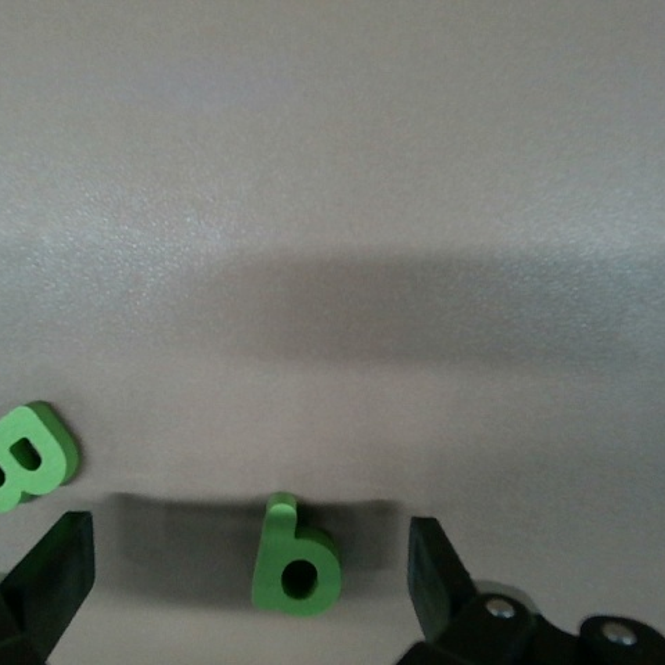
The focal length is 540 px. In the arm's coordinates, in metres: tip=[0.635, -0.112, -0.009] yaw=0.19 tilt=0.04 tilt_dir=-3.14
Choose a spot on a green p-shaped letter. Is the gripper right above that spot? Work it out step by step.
Green p-shaped letter: pixel (295, 560)
Spot straight below the gripper: (251, 541)
Error right in the image ≈ 0.014 m
Error up in the image ≈ -0.004 m
Image right, in the arm's axes = (cos(yaw), sin(yaw)) = (cos(0.19), sin(0.19)) = (0.982, 0.189)
Image up, in the arm's axes = (-sin(yaw), cos(yaw)) = (-0.189, 0.982)
Move = error right × image right + error up × image up = 0.014 × (0.982, 0.189) + (-0.004) × (-0.189, 0.982) = (0.015, -0.001) m
New position = tip + move = (0.635, -0.112) + (0.015, -0.001) = (0.650, -0.113) m
Distance to move = √(0.015² + (-0.001)²) = 0.015 m
Lined up (within 0.02 m)? 0.015 < 0.02, so yes
